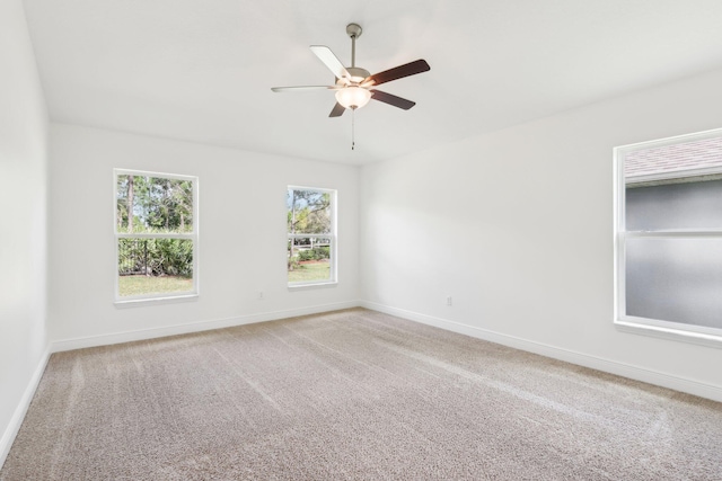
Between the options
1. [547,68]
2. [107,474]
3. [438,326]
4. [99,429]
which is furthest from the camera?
[438,326]

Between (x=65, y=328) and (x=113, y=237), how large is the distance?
3.61 ft

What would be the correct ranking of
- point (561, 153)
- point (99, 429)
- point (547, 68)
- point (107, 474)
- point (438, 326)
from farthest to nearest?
1. point (438, 326)
2. point (561, 153)
3. point (547, 68)
4. point (99, 429)
5. point (107, 474)

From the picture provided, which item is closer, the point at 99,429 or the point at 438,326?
the point at 99,429

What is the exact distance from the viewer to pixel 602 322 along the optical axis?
3266 millimetres

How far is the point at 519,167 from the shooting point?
390cm

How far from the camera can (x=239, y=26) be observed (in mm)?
2486

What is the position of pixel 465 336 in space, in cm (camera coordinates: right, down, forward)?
(133, 122, 440)

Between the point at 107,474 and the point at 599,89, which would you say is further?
the point at 599,89

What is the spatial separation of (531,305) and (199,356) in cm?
364

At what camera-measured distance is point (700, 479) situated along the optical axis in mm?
1814

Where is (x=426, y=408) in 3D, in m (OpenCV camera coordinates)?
(0.49, 1.24, 2.56)

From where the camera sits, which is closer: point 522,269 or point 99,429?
point 99,429

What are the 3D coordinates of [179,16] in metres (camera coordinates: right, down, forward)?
(-1.25, -1.55, 2.38)

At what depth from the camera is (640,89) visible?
3014mm

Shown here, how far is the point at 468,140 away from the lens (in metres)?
4.40

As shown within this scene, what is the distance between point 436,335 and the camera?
175 inches

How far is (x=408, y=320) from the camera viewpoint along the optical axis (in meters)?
5.19

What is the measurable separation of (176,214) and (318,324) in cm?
243

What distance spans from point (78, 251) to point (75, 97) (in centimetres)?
167

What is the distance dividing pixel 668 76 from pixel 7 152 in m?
4.66

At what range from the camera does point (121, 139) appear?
4129 millimetres

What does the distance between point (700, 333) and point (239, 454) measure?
11.8ft
